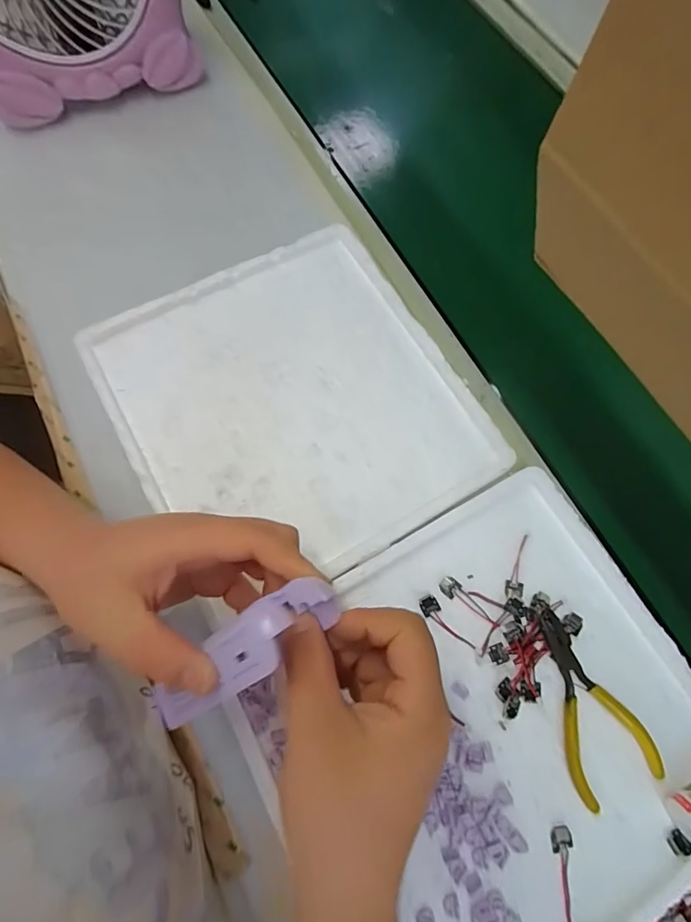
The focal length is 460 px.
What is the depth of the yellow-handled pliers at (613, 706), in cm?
29.6
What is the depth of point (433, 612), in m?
0.31
